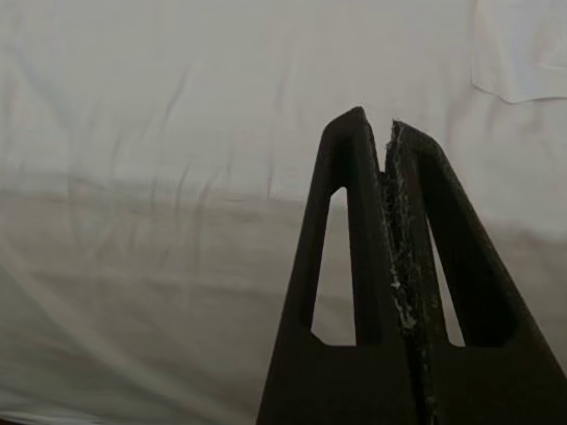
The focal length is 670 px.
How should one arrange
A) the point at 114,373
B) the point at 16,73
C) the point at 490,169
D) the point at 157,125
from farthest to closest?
the point at 114,373 → the point at 16,73 → the point at 157,125 → the point at 490,169

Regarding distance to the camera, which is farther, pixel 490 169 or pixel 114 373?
pixel 114 373

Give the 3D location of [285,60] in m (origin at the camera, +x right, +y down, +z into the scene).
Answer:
(0.001, -0.087, 0.381)

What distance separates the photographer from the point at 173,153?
1.182 feet

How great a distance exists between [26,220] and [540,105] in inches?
11.22

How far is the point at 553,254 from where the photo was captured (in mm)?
333

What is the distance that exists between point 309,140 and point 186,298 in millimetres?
114

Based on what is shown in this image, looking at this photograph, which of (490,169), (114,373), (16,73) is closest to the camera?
(490,169)

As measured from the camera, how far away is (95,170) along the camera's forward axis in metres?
0.365

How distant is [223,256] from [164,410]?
158 millimetres

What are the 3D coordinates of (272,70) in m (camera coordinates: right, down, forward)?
(-0.006, -0.081, 0.378)

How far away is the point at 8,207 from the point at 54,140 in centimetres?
4.4

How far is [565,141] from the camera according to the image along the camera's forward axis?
0.342 m

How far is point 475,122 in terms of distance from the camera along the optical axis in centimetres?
34.9

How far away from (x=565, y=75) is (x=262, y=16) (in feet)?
0.599

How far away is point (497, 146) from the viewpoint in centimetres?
34.3

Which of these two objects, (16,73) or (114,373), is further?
(114,373)

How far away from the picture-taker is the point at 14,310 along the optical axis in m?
0.415

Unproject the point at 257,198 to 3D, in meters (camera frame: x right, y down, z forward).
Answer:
(-0.013, -0.008, 0.349)

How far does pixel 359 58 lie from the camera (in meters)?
0.378

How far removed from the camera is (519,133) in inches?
13.59

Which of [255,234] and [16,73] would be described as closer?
[255,234]

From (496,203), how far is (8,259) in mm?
269
